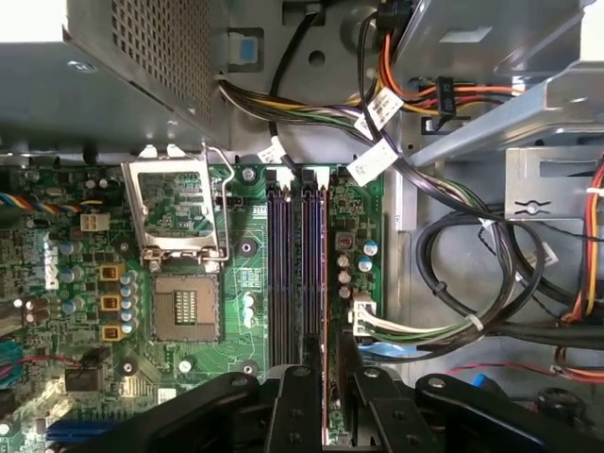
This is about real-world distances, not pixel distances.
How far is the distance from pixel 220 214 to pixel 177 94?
8.8cm

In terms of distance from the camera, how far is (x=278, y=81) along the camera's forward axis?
225 mm

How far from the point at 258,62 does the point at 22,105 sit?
0.445ft

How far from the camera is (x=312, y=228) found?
0.709 feet

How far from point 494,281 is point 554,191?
0.079 m

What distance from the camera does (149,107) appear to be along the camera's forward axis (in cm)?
13.1

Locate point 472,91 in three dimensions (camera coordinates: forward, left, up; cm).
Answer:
(20.4, -9.4, 7.7)

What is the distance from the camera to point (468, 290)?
23.5cm

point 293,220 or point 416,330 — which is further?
point 293,220

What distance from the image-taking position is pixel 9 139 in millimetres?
187

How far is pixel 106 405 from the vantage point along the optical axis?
23.3 cm

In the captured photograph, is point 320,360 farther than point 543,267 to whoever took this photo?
No

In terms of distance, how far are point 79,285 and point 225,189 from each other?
0.114 meters

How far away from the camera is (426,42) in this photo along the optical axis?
0.164m

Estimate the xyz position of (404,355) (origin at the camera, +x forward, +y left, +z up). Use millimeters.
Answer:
(210, -57, -70)

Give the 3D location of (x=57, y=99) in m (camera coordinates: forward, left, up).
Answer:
(0.120, 0.080, 0.043)

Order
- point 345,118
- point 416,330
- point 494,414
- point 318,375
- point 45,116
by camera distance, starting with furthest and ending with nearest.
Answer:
1. point 345,118
2. point 416,330
3. point 45,116
4. point 318,375
5. point 494,414

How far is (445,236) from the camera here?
234 mm

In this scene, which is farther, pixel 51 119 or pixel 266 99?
pixel 266 99

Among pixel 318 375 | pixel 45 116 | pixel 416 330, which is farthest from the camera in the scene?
pixel 416 330

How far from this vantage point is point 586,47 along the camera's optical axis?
7.3 cm

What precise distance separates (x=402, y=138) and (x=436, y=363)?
0.142 metres

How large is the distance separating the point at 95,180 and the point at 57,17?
16.3 centimetres
